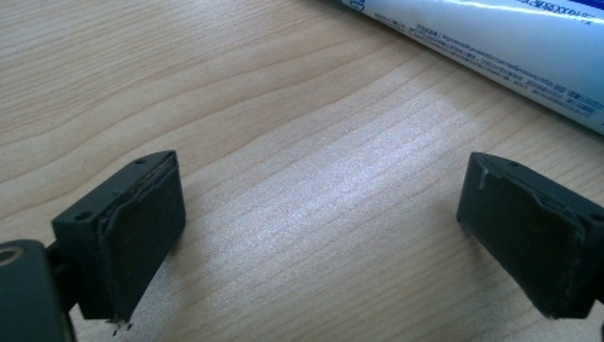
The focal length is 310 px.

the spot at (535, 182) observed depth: 6.7 centimeters
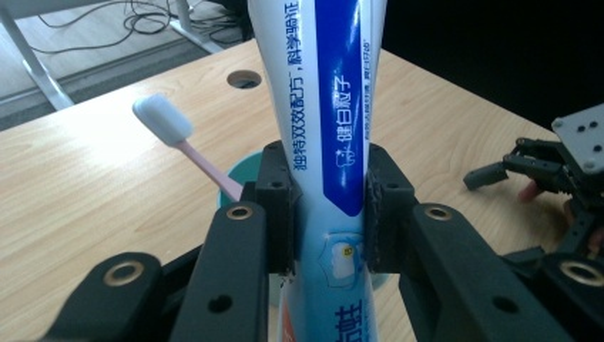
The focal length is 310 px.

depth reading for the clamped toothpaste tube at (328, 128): 8.3 centimeters
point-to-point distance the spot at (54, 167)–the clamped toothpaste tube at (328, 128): 34.2 centimeters
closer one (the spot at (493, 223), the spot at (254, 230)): The spot at (254, 230)
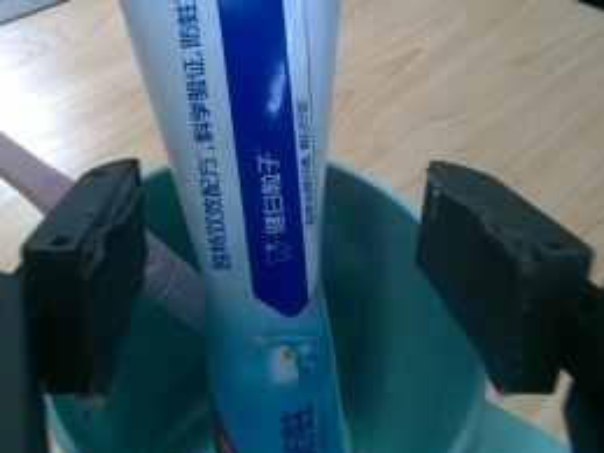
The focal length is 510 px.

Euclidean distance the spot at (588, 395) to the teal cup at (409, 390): 6.4 centimeters
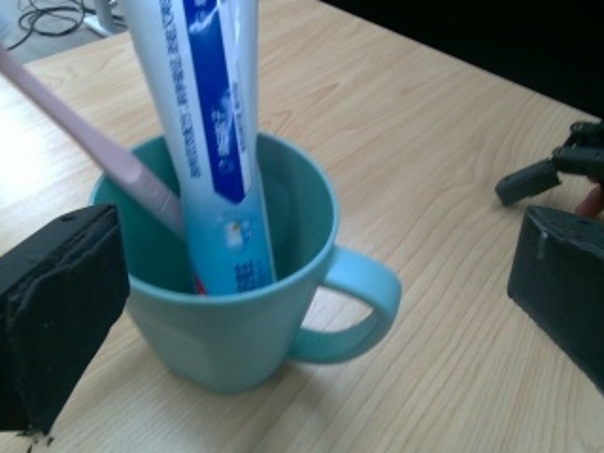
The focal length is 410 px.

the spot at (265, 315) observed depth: 13.6 centimeters
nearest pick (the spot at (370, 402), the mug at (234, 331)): The mug at (234, 331)
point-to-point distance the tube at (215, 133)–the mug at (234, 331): 6.7 centimeters
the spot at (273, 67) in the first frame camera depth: 12.5 centimeters
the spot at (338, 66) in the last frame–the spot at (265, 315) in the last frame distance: 35.3 centimeters
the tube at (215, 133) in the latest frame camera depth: 13.7 centimeters
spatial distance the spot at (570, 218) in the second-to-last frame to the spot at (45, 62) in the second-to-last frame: 31.7 centimeters
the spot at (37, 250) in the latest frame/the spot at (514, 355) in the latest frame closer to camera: The spot at (37, 250) in the latest frame
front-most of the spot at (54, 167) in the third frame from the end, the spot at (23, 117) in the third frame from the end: The spot at (54, 167) in the third frame from the end
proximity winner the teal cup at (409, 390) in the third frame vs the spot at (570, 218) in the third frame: The teal cup at (409, 390) in the third frame
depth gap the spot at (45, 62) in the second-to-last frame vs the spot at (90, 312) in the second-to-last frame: 24.1 centimeters
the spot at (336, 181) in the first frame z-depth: 10.6 centimeters
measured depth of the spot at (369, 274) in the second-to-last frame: 13.8 centimeters
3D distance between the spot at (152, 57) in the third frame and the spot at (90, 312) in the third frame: 4.2 centimeters
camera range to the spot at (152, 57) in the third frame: 8.1 centimeters
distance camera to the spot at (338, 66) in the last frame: 42.6 centimeters
